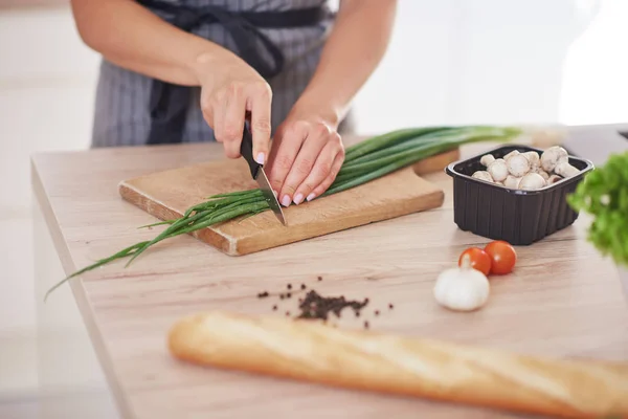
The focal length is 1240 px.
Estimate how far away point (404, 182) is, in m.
1.471
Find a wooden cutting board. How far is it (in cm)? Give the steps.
Location: (298, 219)
Endpoints: (122, 197), (443, 200)
Size in the image = √((443 - 122)² + (200 - 197)²) = 321 px
Real size ≈ 36.7 cm
Distance from the camera = focal length × real size / size in the image = 1240 × 36.7 / 321 = 141.8 cm
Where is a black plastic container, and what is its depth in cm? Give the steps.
Location: (512, 203)
Endpoints: (453, 199), (577, 212)
Size in the image = √((577 - 453)² + (212 - 199)²) = 125 px
Real size ≈ 13.4 cm
Distance from the camera = focal length × real size / size in the image = 1240 × 13.4 / 125 = 132.9 cm
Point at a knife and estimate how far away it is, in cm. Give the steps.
Location: (259, 172)
Endpoints: (244, 122), (284, 224)
Size in the image = √((284 - 244)² + (224 - 122)²) = 110 px
Real size ≈ 12.2 cm
Distance from the camera = focal length × real size / size in the image = 1240 × 12.2 / 110 = 137.5 cm
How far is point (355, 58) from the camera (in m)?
1.639
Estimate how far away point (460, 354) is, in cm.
103.7
